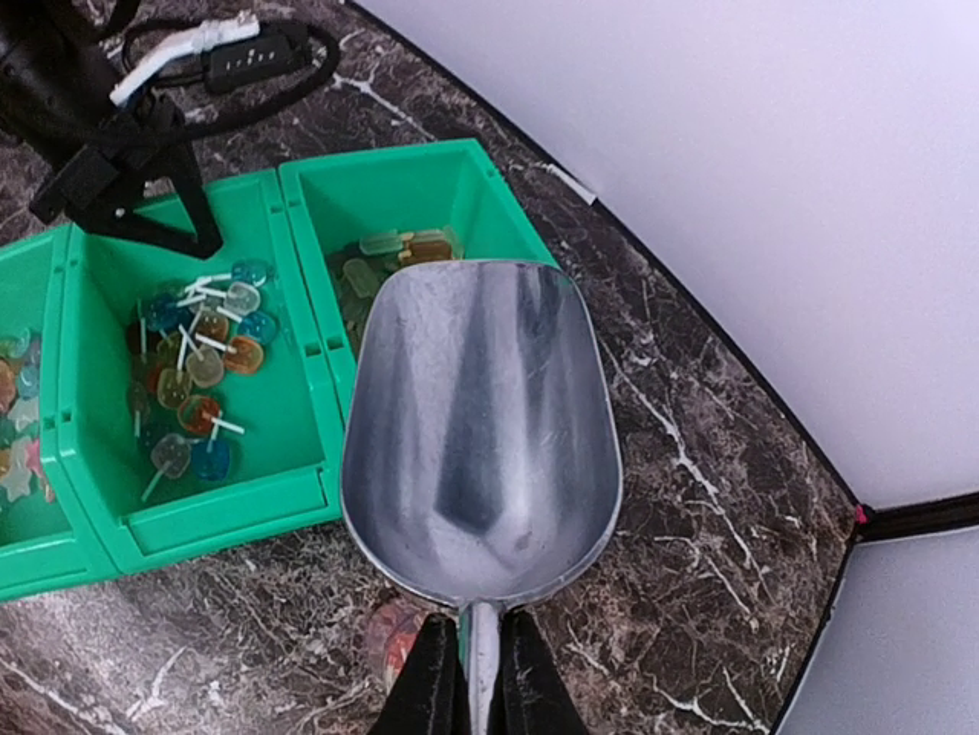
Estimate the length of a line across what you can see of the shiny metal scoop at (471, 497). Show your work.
True size ≈ 5.6 cm
Edges: (341, 497), (620, 497)
Size in the image = 620 − 341 = 279 px
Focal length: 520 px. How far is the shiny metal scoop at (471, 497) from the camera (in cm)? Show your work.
Depth = focal length × true size ÷ size in the image = 520 × 5.6 ÷ 279 = 10.4 cm
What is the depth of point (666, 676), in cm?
37.5
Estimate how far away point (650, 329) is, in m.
0.481
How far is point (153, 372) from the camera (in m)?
0.259
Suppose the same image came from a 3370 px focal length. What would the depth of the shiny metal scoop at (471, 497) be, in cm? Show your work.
Depth = focal length × true size ÷ size in the image = 3370 × 5.6 ÷ 279 = 67.6 cm
